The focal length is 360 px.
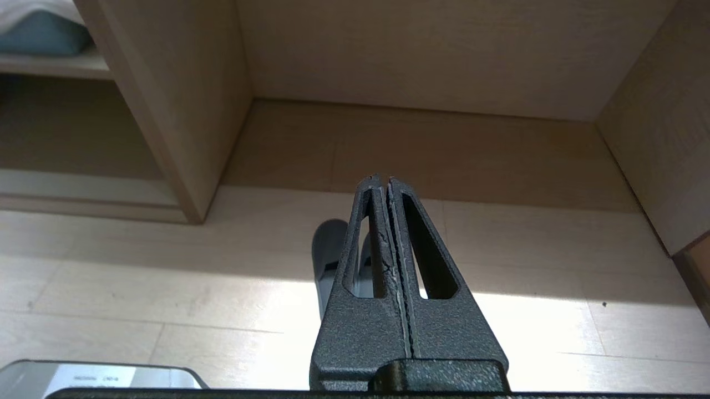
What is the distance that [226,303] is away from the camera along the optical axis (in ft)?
2.54

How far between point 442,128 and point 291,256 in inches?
24.85

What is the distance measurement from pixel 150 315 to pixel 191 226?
22.6 centimetres

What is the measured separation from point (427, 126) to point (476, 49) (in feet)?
0.85

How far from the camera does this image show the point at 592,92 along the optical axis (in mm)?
1104

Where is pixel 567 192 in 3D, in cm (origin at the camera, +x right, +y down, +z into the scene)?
(58.5, -2.1, 99.7)

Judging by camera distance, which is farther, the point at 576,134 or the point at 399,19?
the point at 576,134

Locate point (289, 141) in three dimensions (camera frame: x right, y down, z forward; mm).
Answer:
(-206, -177, 1086)

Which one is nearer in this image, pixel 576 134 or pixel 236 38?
pixel 236 38

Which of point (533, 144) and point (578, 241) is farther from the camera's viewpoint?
point (533, 144)

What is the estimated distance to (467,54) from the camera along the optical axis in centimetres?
104.3

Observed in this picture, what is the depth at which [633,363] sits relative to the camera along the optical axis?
71.9cm

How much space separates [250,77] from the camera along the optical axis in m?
1.15

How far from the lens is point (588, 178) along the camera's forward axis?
103.2cm

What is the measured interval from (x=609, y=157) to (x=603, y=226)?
0.942 feet

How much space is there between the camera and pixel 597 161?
42.43 inches

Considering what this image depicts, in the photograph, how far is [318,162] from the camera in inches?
40.73

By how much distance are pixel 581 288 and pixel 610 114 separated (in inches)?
24.25

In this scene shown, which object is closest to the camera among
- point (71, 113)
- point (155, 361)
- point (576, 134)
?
point (155, 361)

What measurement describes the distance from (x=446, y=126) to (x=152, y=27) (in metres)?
0.83

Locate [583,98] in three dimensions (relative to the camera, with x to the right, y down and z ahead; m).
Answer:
(0.707, -0.319, 1.119)

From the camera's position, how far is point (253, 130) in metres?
1.11

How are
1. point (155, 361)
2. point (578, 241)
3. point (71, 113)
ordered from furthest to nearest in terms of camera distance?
point (71, 113) > point (578, 241) > point (155, 361)
